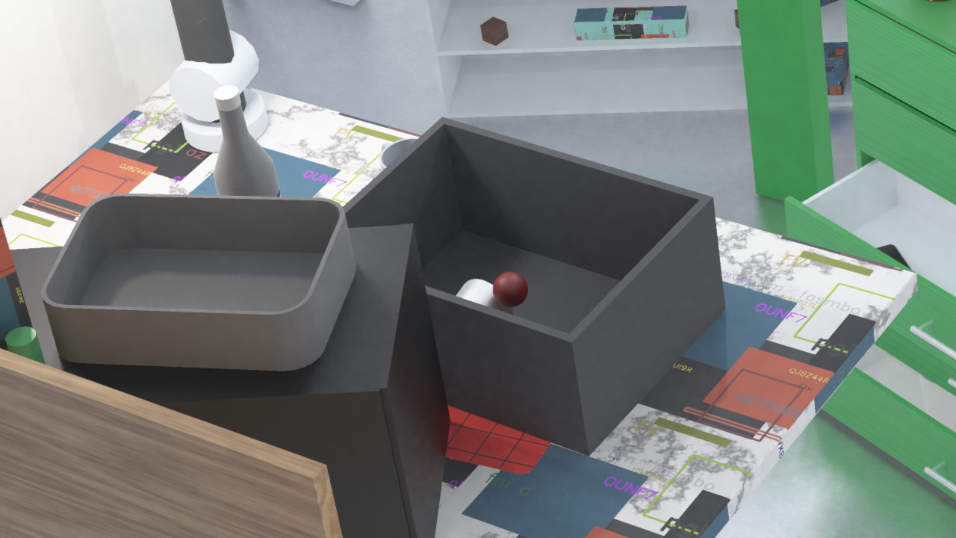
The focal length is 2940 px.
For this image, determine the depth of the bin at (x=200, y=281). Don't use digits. Three hundred twenty-seven centimetres.
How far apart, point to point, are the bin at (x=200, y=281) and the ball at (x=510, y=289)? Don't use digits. Forty-two centimetres.
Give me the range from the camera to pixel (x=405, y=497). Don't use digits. Three hundred seventeen centimetres.
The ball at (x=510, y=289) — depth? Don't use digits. Three hundred fifty-one centimetres.
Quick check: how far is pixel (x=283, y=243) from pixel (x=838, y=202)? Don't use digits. One hundred fifty-eight centimetres.
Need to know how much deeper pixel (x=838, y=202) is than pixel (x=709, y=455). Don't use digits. One hundred twenty-nine centimetres.
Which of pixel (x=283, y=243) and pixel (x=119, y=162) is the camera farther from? Pixel (x=119, y=162).
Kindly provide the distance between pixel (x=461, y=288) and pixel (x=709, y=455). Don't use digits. Forty centimetres.
